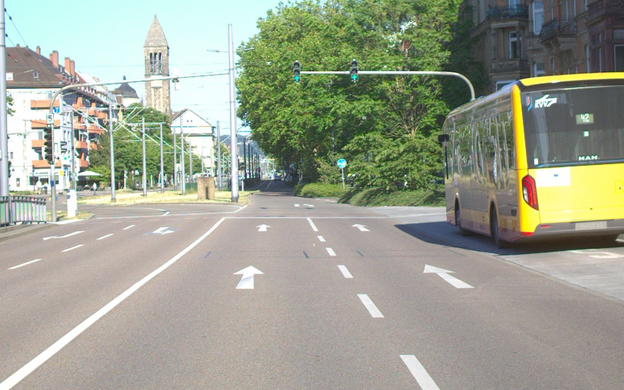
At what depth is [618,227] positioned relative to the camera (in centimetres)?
2381

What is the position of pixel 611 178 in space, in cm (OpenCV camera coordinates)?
(539, -30, 2397)

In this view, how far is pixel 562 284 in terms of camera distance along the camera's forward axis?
18671mm

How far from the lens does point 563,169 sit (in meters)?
24.0

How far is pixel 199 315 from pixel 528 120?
36.7 ft

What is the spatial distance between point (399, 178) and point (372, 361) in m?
59.1

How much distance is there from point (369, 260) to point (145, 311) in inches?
378

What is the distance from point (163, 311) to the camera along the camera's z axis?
1487 cm

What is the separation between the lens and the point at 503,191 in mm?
27485

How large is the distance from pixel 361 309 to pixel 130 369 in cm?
489

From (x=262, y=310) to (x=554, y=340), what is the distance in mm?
4040

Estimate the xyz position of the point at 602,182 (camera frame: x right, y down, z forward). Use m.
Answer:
(5.24, -0.22, 23.98)

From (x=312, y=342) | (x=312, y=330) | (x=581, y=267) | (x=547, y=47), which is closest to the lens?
(x=312, y=342)

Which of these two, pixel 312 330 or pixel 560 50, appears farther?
pixel 560 50

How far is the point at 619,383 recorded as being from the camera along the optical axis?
9655mm

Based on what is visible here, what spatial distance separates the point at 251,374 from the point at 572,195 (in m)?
14.8

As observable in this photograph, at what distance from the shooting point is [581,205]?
78.7 ft

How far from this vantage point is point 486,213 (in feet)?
99.5

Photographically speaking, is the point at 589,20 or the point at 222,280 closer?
the point at 222,280

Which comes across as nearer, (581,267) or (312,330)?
(312,330)

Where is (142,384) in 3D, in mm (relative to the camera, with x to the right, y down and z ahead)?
(-1245, 1380, 9734)

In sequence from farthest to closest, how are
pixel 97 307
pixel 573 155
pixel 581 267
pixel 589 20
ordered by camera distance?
pixel 589 20 > pixel 573 155 > pixel 581 267 > pixel 97 307

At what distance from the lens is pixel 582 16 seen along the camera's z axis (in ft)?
229
